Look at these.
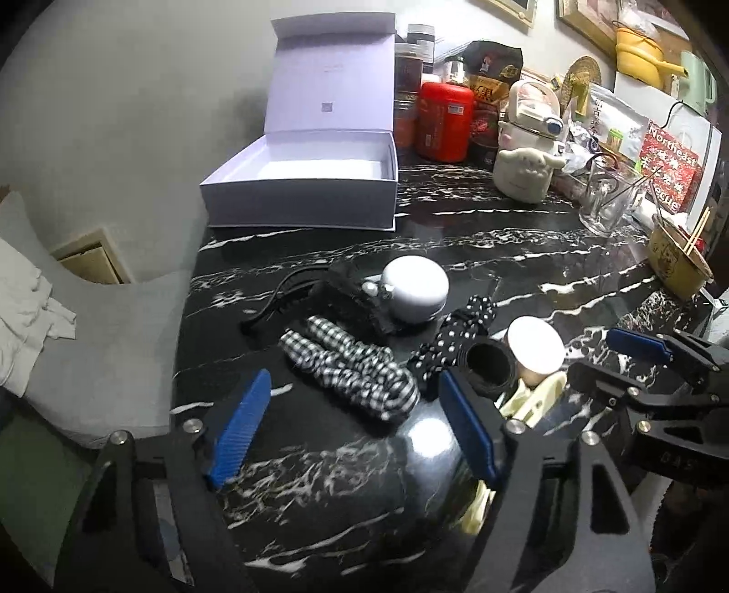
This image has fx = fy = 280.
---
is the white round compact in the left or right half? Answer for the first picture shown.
right

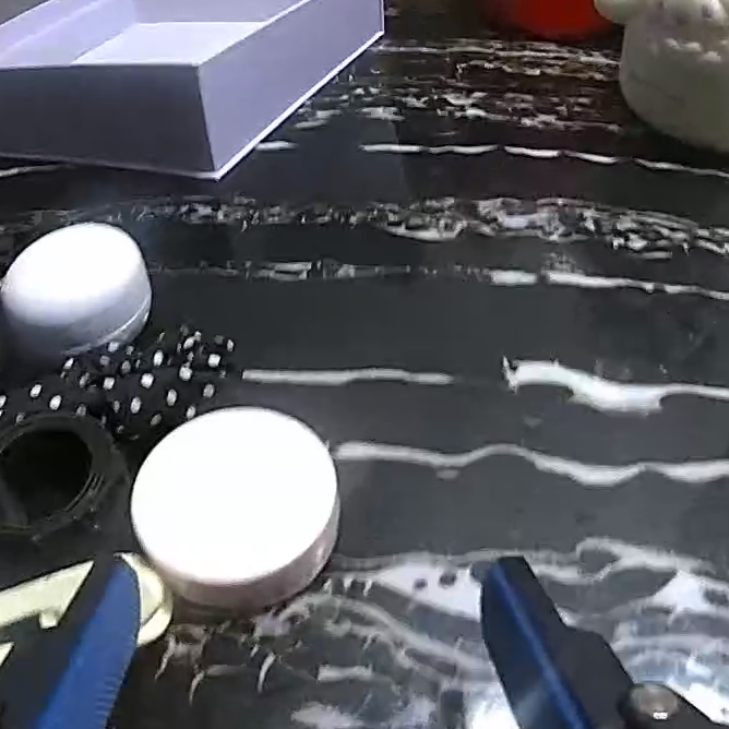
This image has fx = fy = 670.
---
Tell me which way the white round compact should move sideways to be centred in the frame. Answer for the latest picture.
right

